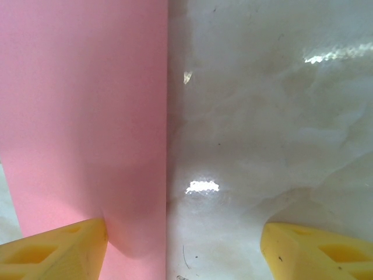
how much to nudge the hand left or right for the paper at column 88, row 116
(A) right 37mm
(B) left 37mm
(B)
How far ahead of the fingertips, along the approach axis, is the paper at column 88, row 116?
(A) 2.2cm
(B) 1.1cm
(B)
